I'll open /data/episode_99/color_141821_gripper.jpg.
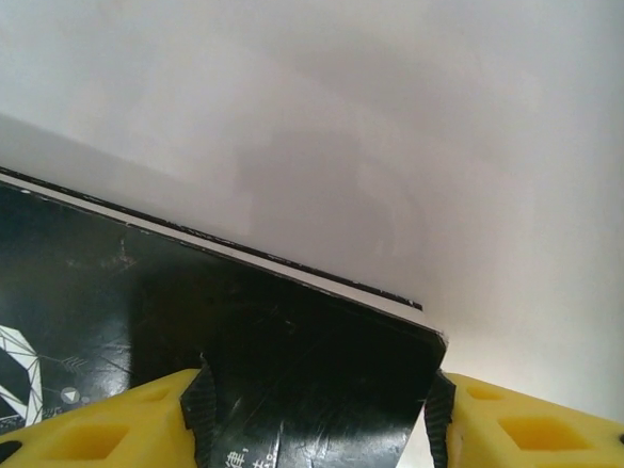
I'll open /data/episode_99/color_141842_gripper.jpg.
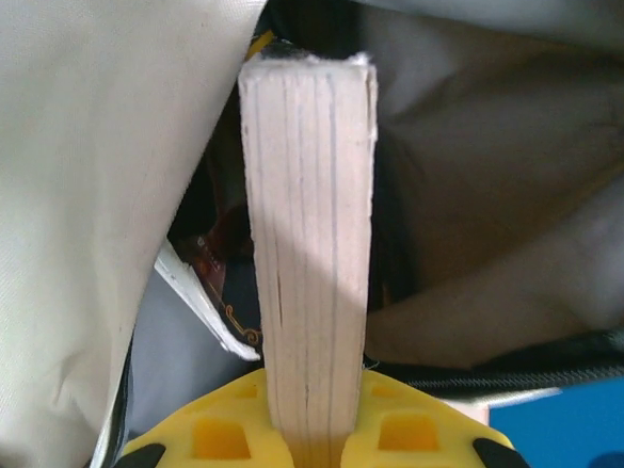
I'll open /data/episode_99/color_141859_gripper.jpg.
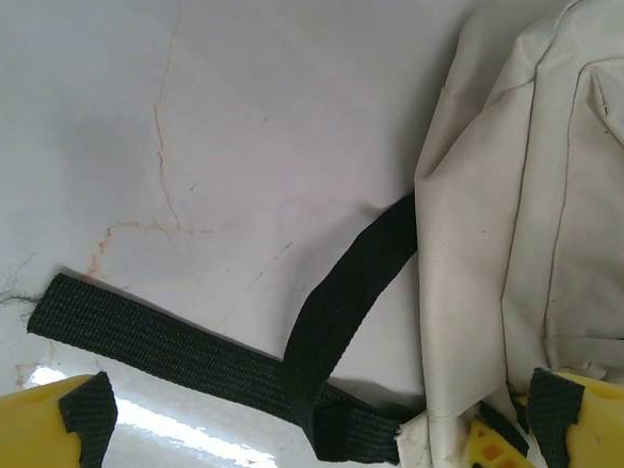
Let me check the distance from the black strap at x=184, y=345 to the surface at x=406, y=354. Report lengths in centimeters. My estimate is 12.1 cm.
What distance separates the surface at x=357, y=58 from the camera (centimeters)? Looks like 18.6 cm.
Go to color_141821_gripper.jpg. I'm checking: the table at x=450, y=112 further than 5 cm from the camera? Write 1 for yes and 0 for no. 1
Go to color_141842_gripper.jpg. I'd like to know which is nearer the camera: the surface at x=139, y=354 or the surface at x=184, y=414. The surface at x=184, y=414, it seems.
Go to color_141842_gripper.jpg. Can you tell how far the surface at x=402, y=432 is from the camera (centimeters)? It's roughly 7.1 cm from the lens.
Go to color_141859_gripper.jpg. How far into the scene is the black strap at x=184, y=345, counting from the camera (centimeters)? It's roughly 17.5 cm from the lens.
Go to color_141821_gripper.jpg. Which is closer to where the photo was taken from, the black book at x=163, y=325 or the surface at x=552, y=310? The black book at x=163, y=325 is closer to the camera.
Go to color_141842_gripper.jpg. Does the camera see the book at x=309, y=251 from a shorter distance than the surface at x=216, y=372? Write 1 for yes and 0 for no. 1
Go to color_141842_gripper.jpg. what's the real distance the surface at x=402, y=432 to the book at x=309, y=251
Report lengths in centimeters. Roughly 3.8 cm in a straight line.
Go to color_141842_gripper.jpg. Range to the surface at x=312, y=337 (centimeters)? That's 6.2 cm.
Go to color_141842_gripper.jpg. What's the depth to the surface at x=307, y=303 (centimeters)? I'd estimate 6.0 cm.
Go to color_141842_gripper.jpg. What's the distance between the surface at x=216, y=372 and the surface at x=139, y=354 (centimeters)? 5.5 cm
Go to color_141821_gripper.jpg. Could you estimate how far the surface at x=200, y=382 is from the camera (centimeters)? About 8.5 cm from the camera.
